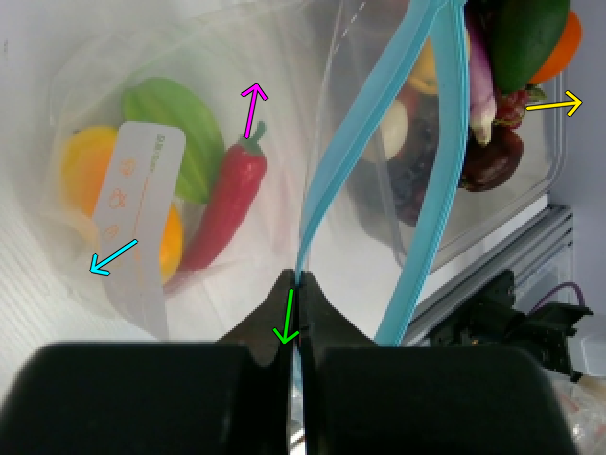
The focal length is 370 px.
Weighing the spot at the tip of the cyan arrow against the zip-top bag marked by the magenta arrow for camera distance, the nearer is the spot at the tip of the cyan arrow.
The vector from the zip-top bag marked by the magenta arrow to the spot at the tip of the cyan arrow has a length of 20.6 cm.
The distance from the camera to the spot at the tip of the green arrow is 7.8 cm.
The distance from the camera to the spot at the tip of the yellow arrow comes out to 60.0 cm.
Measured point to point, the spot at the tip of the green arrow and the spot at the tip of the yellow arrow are 73.1 cm apart.
